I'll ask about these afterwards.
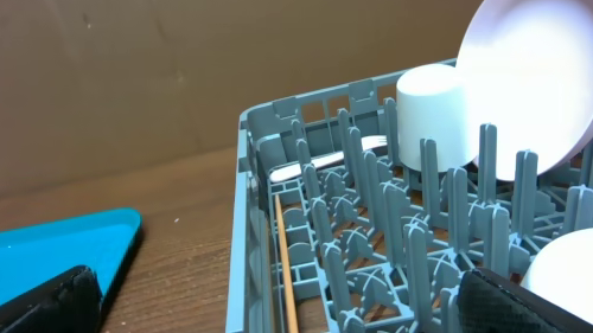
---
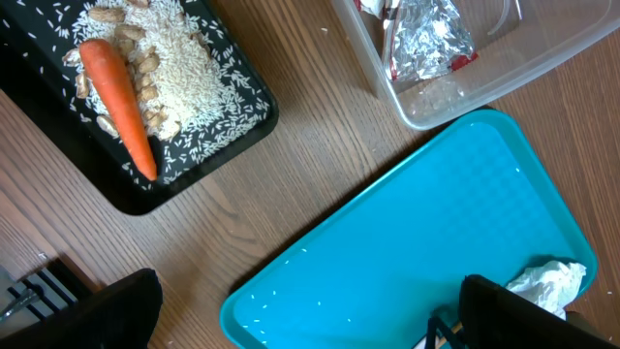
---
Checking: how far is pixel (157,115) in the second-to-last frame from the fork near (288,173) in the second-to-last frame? 0.268 m.
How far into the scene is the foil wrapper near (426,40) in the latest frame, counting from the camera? 0.281 m.
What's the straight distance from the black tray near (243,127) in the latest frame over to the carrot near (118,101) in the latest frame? 0.113 m.
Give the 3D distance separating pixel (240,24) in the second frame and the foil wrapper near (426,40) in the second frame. 0.173 m.
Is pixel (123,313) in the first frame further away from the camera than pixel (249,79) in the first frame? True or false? False.
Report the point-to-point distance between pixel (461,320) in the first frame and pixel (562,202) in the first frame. 0.326 m.
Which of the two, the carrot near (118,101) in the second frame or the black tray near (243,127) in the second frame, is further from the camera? The black tray.
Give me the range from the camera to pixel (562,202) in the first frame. 0.357 m.
